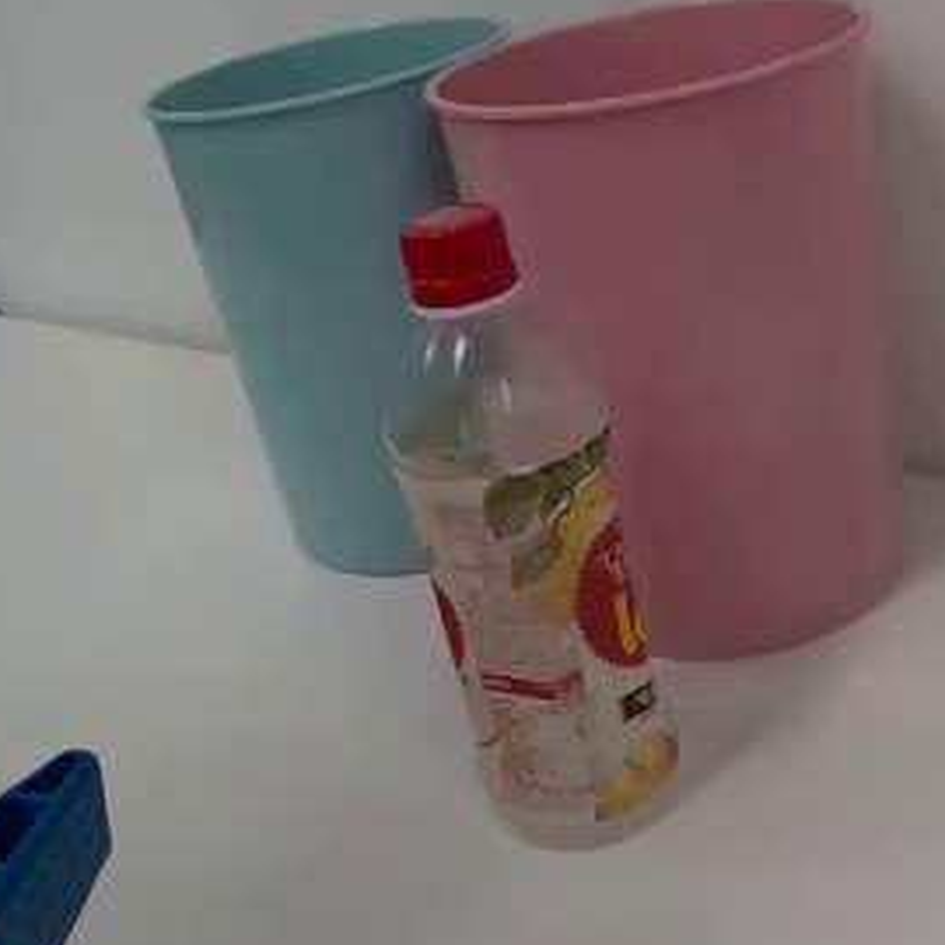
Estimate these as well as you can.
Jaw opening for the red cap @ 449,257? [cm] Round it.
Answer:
Approximately 3 centimeters
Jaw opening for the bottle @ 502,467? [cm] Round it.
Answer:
Approximately 6 centimeters
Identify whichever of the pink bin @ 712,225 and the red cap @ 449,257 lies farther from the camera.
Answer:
The pink bin
